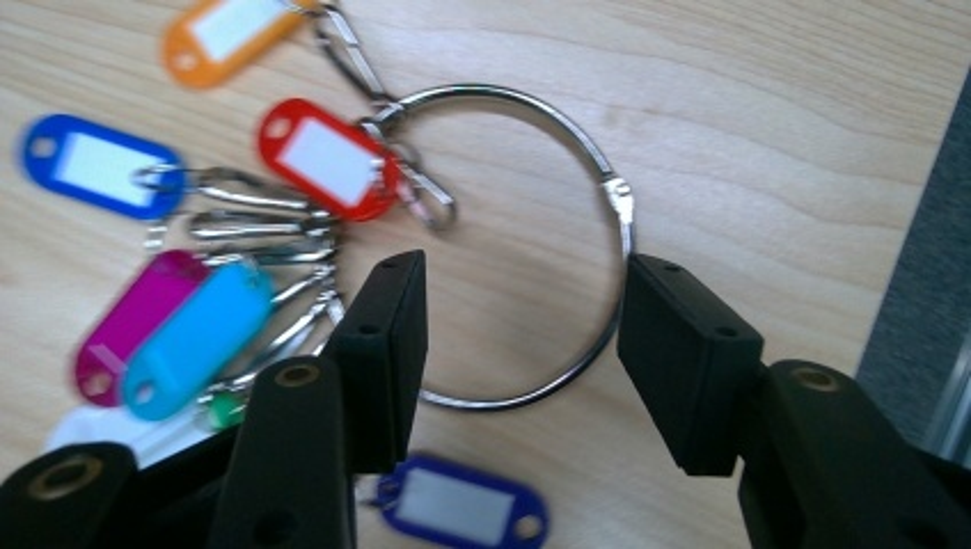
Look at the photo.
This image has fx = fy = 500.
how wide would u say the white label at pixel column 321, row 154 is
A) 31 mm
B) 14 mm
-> B
